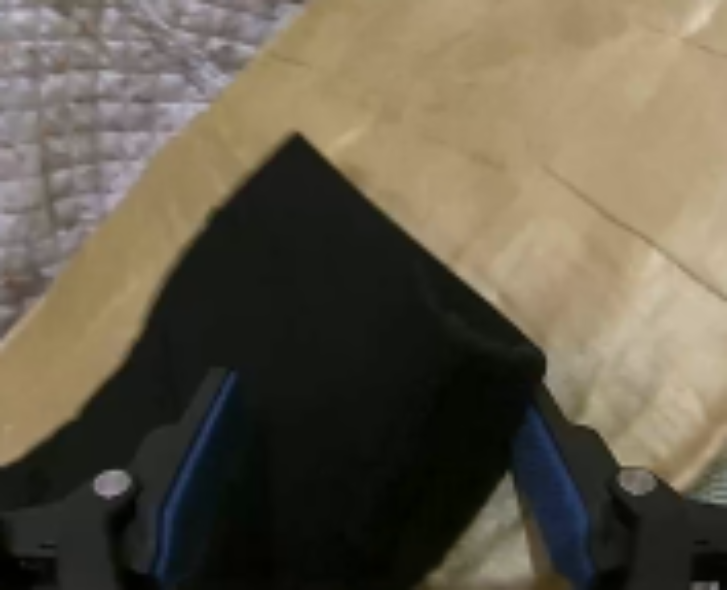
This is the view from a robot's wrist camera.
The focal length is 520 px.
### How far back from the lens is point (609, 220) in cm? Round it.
13 cm

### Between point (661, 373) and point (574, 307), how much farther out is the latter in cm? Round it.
2 cm

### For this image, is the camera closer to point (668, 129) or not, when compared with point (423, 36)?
Yes

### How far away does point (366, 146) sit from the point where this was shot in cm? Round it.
23 cm

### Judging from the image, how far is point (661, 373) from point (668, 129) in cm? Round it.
8 cm

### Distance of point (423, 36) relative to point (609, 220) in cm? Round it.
19 cm

